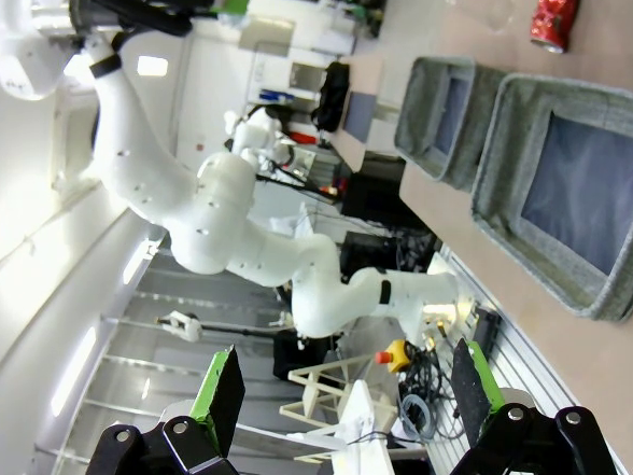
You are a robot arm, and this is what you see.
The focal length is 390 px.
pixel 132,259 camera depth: 174.6 inches
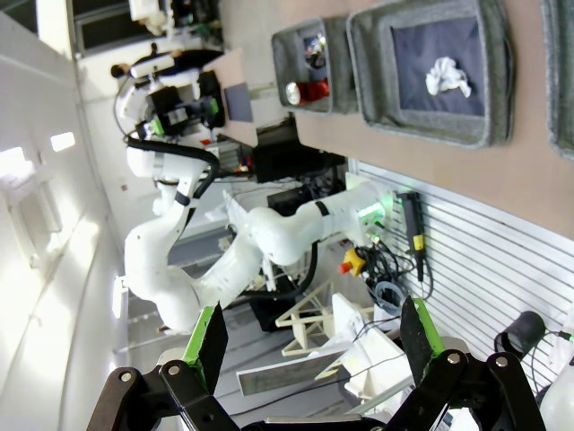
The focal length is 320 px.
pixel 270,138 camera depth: 82.8 inches
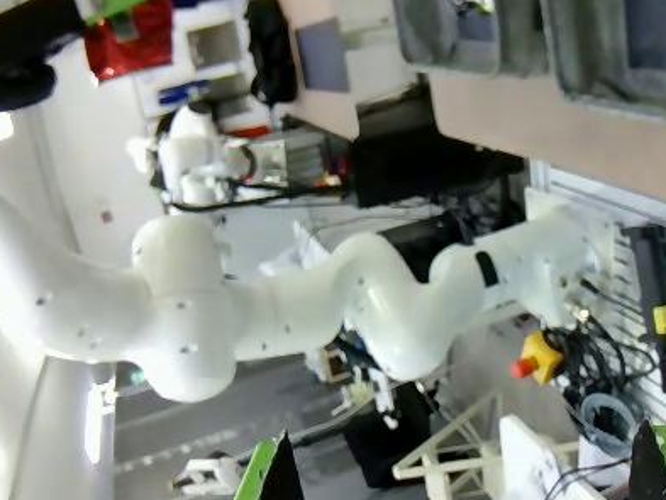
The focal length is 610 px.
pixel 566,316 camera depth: 37.8 inches
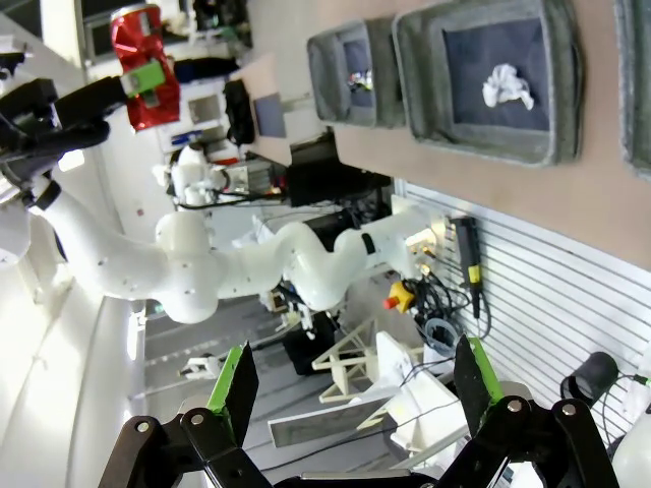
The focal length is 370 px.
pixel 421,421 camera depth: 43.4 inches
